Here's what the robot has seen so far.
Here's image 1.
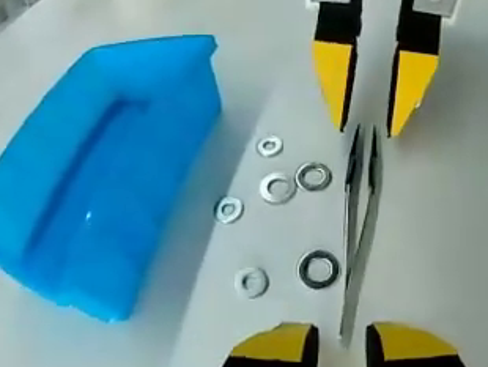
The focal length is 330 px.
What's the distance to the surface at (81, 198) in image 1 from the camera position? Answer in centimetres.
Estimated at 20.4 cm.
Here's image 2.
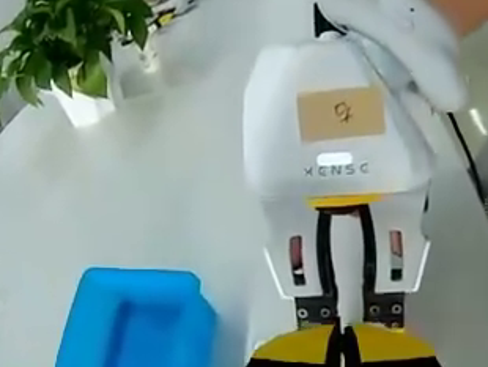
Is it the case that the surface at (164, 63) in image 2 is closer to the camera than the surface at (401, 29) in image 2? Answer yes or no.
no
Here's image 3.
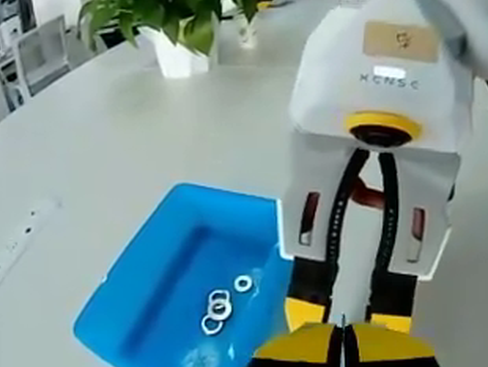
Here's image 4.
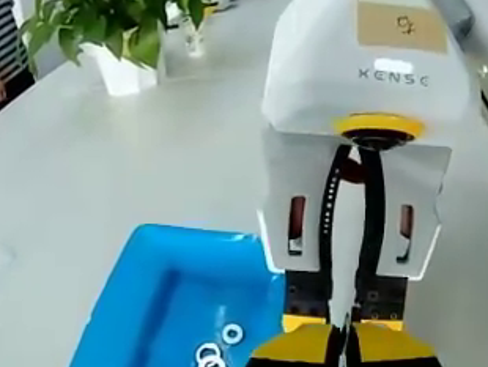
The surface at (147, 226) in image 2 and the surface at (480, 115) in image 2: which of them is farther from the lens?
It's the surface at (480, 115) in image 2.
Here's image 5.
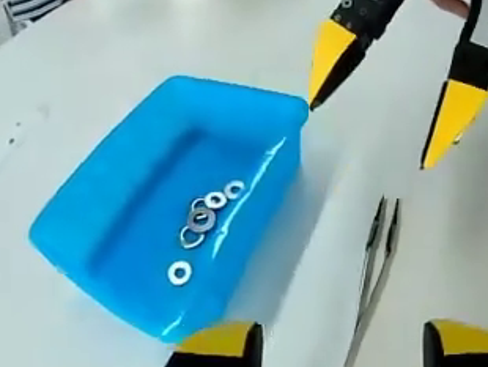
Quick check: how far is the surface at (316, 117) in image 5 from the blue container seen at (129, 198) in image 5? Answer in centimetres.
I get 16.9 cm.
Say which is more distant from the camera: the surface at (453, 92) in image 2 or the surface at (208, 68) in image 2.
The surface at (208, 68) in image 2, I'd say.
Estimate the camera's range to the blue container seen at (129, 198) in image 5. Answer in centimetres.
I'd say 23.9 cm.
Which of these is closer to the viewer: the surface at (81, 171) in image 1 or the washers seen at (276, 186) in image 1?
That would be the washers seen at (276, 186) in image 1.
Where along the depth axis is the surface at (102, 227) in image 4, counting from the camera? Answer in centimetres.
Approximately 33.8 cm.
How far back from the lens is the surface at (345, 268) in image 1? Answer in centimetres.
13.9 cm or so.
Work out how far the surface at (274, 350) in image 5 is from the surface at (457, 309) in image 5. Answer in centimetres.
The distance is about 10.7 cm.
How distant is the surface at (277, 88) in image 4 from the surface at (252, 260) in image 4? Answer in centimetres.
It comes to 15.8 cm.
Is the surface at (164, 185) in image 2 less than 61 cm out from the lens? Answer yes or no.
yes
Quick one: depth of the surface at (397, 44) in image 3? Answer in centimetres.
About 9.1 cm from the camera.
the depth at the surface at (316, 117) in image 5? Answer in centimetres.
It's about 28.0 cm away.
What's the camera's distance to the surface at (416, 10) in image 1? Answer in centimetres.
I'd say 13.0 cm.
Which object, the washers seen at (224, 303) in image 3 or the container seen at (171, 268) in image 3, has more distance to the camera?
It's the container.
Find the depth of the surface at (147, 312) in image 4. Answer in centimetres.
I'd say 24.1 cm.
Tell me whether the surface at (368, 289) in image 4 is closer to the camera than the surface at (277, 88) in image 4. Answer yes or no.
no
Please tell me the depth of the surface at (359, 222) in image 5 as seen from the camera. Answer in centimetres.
Roughly 20.4 cm from the viewpoint.
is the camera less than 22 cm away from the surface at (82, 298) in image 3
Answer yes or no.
no
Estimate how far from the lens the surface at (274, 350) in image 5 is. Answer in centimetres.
Maybe 16.1 cm.
